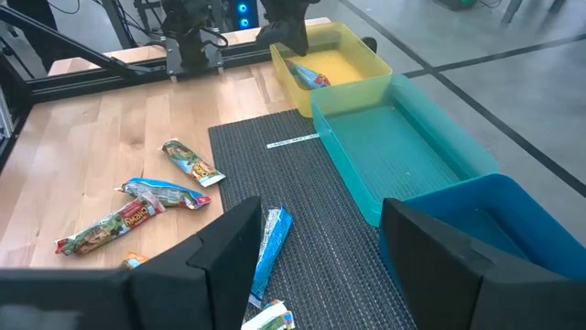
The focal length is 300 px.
[request] Which would the camera see as farther away: the point at x=449, y=38 or the point at x=469, y=222? Answer in a sentence.
[reply] Seen from the camera, of the point at x=449, y=38 and the point at x=469, y=222 the further one is the point at x=449, y=38.
[request] which is nearer, the point at x=305, y=298 or the point at x=528, y=151
Answer in a sentence.
[reply] Of the point at x=305, y=298 and the point at x=528, y=151, the camera is closer to the point at x=305, y=298.
[request] What's the z-distance of the point at x=503, y=30 from the camera? No need to be exact. Answer in a sentence.
[reply] The point at x=503, y=30 has a depth from the camera of 260 cm.
[request] What is the distance between the camera and the point at x=509, y=246? No need to be exact. Answer in a sentence.
[reply] The photo places the point at x=509, y=246 at a depth of 38 cm.
[request] How distant is the point at x=503, y=30 from the point at x=528, y=151? No need to be exact. Answer in a sentence.
[reply] A straight line from the point at x=528, y=151 to the point at x=503, y=30 would be 161 cm long.
[request] How far is the point at x=513, y=72 from where the picture was taken? No need to be exact. Tell me briefly.
[reply] The depth of the point at x=513, y=72 is 214 cm.
[request] Find the real distance, not the image one, between the point at x=449, y=38 and the point at x=509, y=246. No need to be exact. Answer in a sentence.
[reply] A string stretched from the point at x=449, y=38 to the point at x=509, y=246 would measure 269 cm.
[request] Straight-line distance, the point at x=469, y=222 to the point at x=513, y=72? No need to be exact. Answer in a sentence.
[reply] Measured point to point, the point at x=469, y=222 and the point at x=513, y=72 are 233 cm apart.
